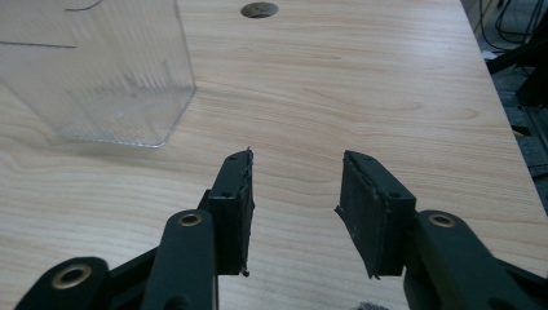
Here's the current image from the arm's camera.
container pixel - (110, 78)
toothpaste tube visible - NO
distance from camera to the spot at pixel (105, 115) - 7.8 inches
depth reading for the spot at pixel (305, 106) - 9.4 inches
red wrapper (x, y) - Not in view
